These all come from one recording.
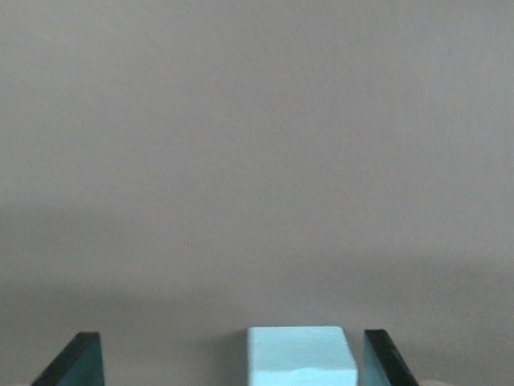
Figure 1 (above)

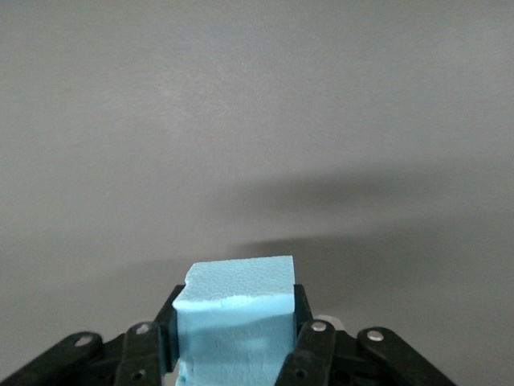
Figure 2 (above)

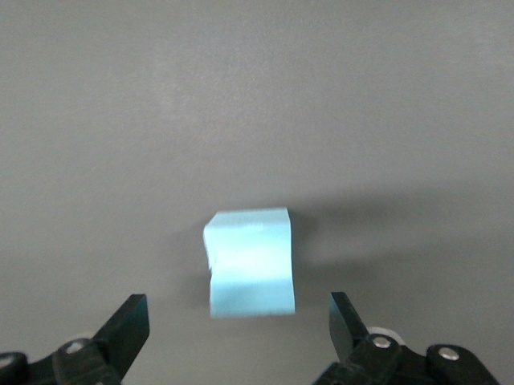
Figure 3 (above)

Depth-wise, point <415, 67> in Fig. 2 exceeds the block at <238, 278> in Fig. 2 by 80 mm.
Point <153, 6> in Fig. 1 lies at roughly 278 mm from the camera.
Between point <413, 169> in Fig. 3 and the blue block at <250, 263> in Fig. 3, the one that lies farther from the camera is point <413, 169> in Fig. 3.
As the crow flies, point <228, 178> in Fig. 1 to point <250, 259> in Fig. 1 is 55 mm.
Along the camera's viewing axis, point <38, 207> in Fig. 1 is 294 mm out.
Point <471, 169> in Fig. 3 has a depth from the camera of 252 mm.
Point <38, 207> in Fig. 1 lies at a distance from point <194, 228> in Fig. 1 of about 103 mm.
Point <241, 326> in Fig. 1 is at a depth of 302 mm.
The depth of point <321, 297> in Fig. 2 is 277 mm.
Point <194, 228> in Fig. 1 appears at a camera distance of 294 mm.
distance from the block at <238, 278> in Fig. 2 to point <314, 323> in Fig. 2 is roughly 55 mm
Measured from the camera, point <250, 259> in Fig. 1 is 297 mm away.
